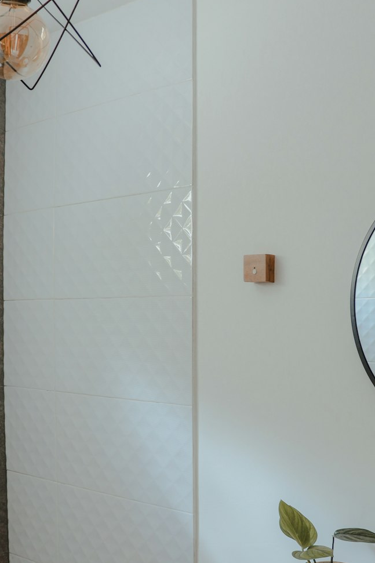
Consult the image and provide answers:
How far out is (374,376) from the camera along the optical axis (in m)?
1.67

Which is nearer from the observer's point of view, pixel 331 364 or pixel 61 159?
pixel 331 364

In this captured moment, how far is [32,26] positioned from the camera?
52.1 inches

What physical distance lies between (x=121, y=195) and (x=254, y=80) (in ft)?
2.01

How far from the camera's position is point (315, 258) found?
1.83 meters

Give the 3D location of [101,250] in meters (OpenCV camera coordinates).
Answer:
(-0.30, -0.11, 2.36)

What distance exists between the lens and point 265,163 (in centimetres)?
196

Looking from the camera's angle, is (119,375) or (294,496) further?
(119,375)

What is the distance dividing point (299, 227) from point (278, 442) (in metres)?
0.62

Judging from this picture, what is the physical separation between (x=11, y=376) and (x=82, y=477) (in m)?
0.53

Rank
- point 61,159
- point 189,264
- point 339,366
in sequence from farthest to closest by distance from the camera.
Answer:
1. point 61,159
2. point 189,264
3. point 339,366

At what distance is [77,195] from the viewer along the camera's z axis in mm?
2451

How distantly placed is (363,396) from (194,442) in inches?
23.2

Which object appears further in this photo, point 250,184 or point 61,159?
point 61,159

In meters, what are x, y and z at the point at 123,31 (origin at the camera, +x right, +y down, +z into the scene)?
(-0.22, -0.86, 2.34)

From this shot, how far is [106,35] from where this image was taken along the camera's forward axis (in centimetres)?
240

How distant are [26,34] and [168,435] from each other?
1283mm

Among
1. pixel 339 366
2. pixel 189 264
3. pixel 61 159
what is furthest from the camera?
pixel 61 159

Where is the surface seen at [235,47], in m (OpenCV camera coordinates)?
(0.15, -0.70, 2.04)

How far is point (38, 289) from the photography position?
2565 mm

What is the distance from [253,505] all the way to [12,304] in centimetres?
130

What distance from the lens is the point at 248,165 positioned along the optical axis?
199cm

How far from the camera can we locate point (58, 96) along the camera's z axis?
2552 mm
